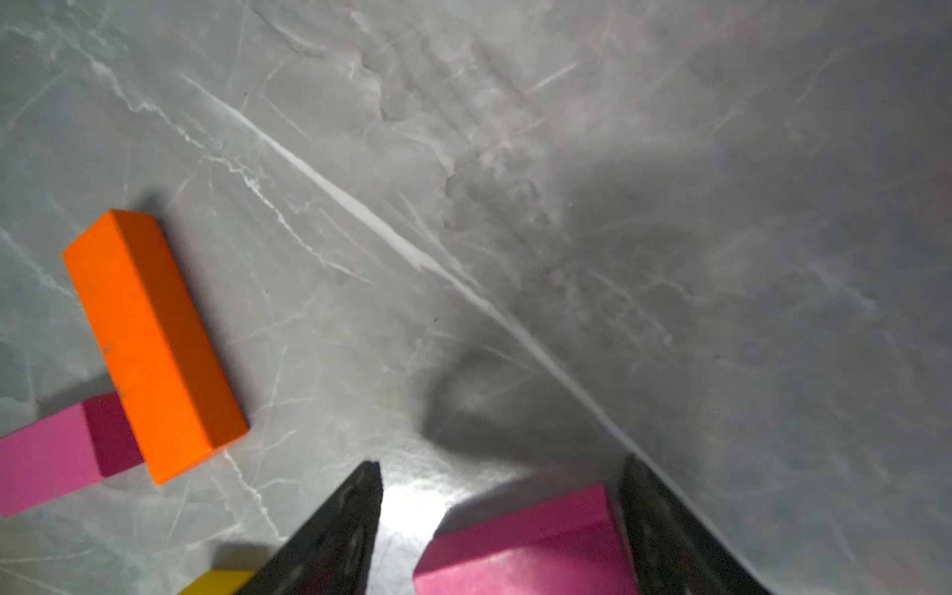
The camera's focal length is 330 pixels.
What's the real length of the orange bar at (x=180, y=405), longest dimension (centimeters)? Just the number.
9
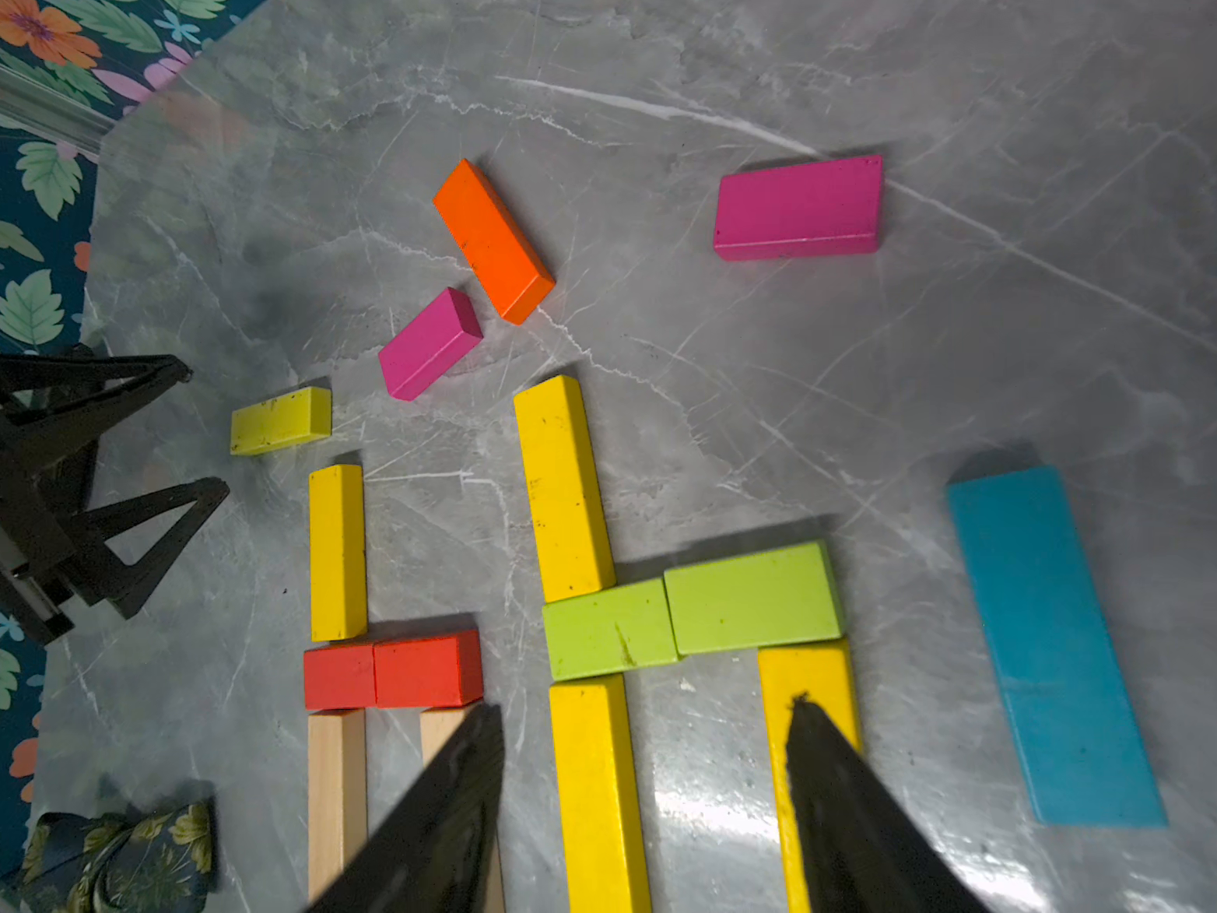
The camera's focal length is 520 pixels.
What's the real length of the magenta block at (x=804, y=210), longest dimension (centimeters)? Just the number.
6
